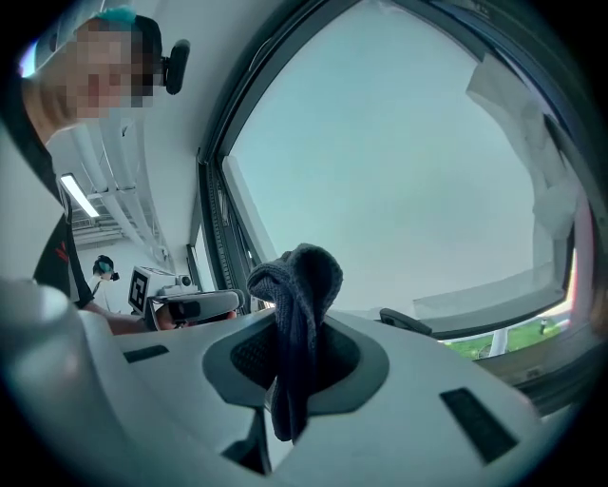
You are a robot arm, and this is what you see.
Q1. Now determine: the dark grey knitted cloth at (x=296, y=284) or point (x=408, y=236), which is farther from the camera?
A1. point (x=408, y=236)

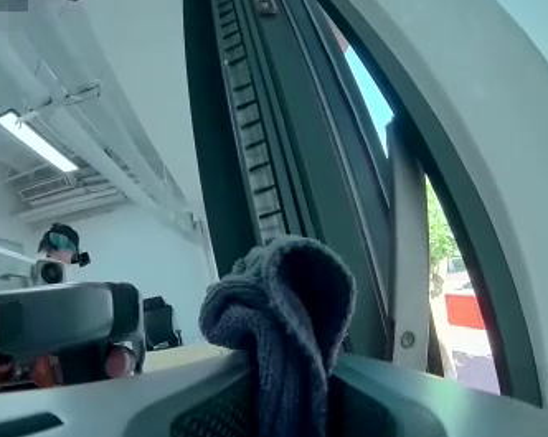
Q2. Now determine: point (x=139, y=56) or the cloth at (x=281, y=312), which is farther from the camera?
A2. point (x=139, y=56)

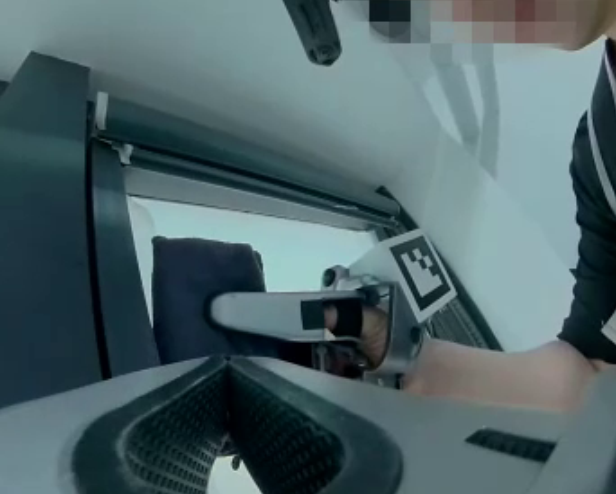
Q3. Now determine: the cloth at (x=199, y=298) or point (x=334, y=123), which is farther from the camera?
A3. point (x=334, y=123)

